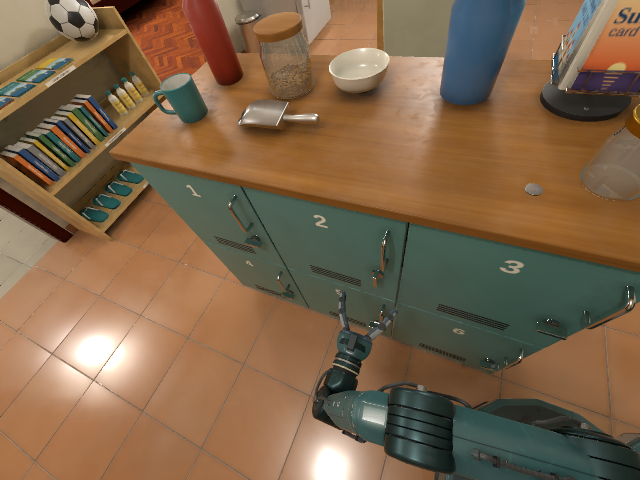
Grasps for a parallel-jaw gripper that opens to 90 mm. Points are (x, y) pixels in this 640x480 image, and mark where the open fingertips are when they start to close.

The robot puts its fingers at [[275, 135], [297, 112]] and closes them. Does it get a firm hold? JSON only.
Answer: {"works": true}

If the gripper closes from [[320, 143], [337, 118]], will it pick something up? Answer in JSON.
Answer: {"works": false, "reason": "misses"}

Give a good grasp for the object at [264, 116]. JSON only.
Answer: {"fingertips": [[276, 135], [295, 112]]}

